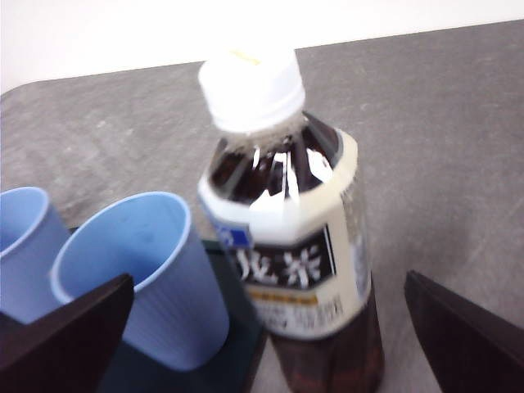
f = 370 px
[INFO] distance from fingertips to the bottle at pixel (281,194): 3.4 centimeters
